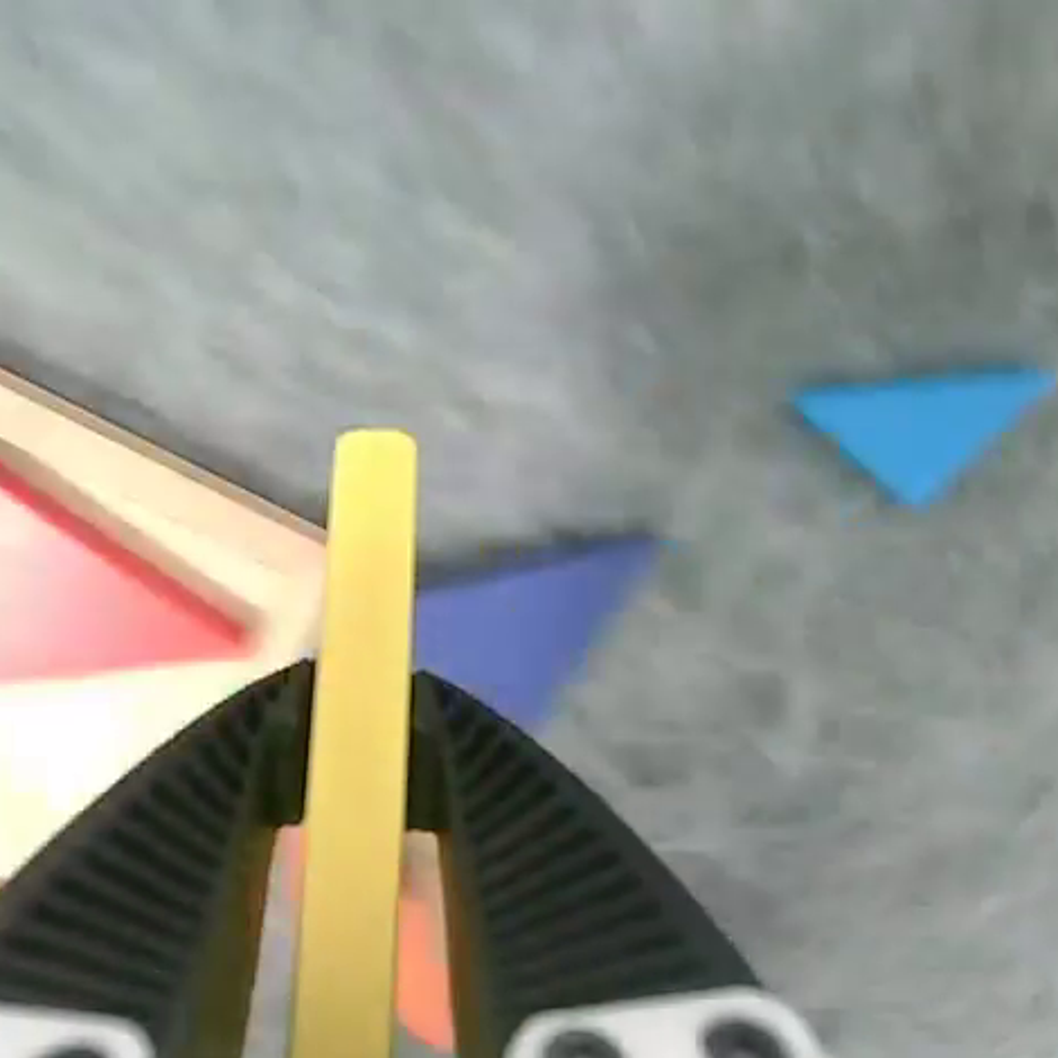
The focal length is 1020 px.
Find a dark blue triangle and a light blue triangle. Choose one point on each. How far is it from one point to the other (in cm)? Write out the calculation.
Dark blue triangle: at (532, 620), depth ≈ 20.4 cm
Light blue triangle: at (919, 424), depth ≈ 19.2 cm
Gap in the image plane ≈ 8.0 cm
Depth gap = 20.4 − 19.2 = 1.2 cm
Distance = √(gap in the image plane² + depth gap²) = √(8.0² + 1.2²) = 8.1 cm
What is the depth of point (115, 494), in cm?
20.4
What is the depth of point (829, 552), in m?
0.21
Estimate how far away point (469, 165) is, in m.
0.19
